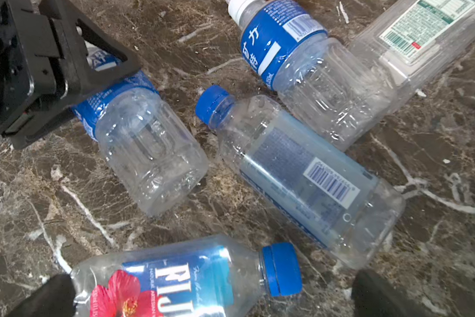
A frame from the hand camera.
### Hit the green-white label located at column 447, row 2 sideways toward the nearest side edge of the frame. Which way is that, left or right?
Right.

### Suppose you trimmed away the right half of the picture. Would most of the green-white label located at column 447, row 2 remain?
No.

